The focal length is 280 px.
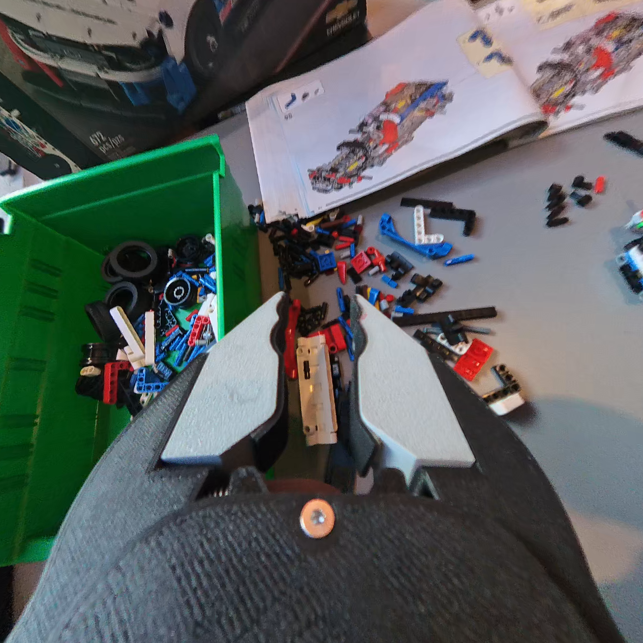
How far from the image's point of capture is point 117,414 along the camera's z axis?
0.920 feet

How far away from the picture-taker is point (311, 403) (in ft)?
0.77

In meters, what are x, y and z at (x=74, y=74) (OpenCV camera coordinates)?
(-0.251, -0.251, 0.285)

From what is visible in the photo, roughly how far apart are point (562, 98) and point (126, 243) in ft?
1.49

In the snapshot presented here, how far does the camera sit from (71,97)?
0.30 meters

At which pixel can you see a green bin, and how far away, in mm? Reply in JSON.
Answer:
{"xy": [131, 177], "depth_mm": 236}

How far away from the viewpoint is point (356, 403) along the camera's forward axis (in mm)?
76

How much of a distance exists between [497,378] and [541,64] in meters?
0.32

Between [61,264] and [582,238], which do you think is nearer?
[582,238]

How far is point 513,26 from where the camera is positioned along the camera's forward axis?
30.4cm

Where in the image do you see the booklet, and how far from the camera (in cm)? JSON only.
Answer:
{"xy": [384, 126], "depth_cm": 29.2}

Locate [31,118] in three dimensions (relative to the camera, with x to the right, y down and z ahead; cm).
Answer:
(-30.6, -21.4, 29.6)

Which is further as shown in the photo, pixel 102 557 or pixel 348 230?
pixel 348 230

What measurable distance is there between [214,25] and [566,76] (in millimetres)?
364

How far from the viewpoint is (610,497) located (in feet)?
0.63

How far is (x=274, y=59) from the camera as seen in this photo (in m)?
0.35

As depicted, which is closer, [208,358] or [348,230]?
[208,358]

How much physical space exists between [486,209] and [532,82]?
14.7cm

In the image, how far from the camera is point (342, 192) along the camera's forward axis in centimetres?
27.6
